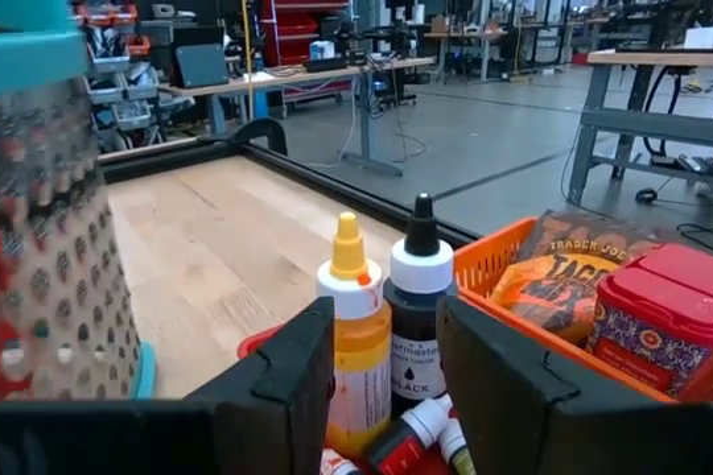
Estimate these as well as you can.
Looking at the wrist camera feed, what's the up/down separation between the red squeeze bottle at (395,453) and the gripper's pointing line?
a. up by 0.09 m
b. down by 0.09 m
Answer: b
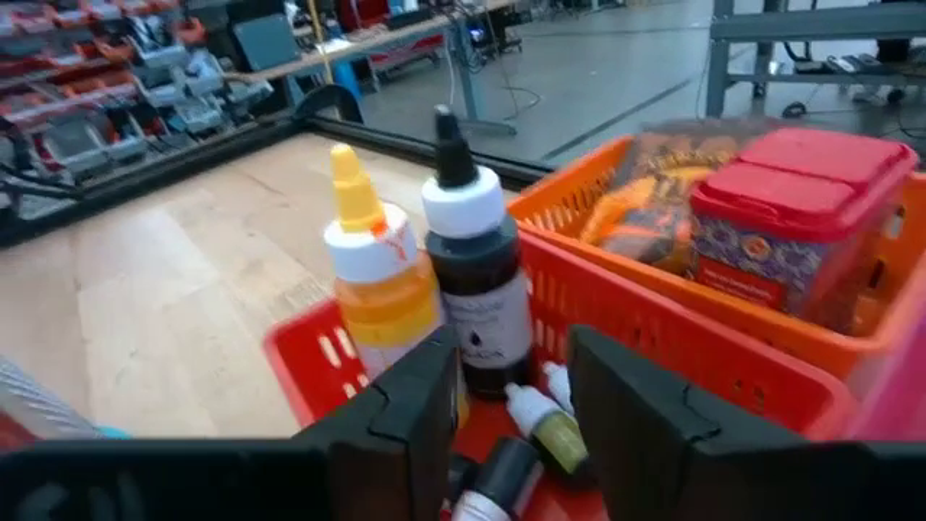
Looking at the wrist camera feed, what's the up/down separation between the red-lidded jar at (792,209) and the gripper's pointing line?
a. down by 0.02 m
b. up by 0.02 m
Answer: b
